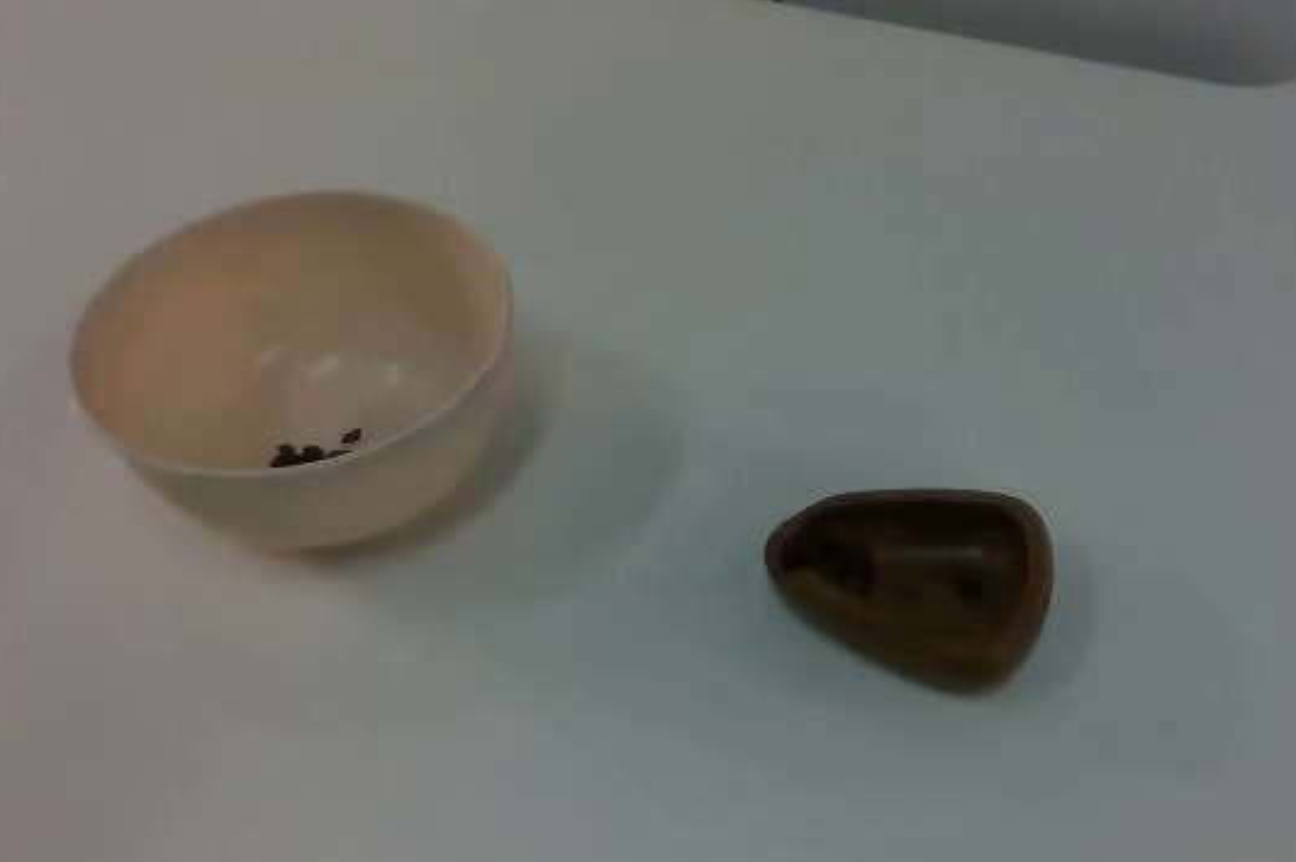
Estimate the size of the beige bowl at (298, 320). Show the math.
Real span: about 14.0 cm
Opposite edges: (71, 370), (503, 370)
Span in the image = 503 - 71 = 432 px
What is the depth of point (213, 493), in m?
0.46
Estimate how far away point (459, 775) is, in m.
0.46
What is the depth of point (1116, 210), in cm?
64.2
